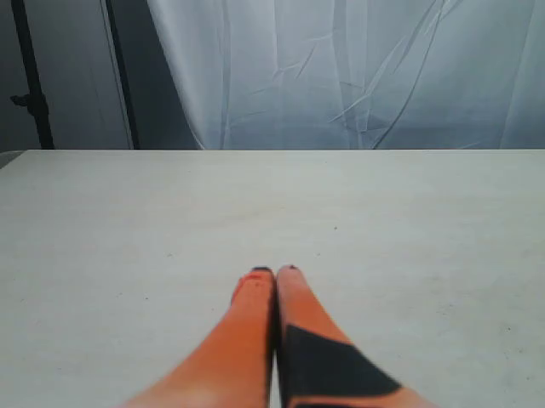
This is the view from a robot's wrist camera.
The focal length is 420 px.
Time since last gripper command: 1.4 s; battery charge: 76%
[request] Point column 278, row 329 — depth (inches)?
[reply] about 4.1 in
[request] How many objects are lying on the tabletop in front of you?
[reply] None
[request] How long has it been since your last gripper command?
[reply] It has been 1.4 s since my last gripper command.
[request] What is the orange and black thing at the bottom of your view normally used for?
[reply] Gripping and picking up objects
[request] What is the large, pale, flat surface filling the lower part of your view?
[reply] A tabletop
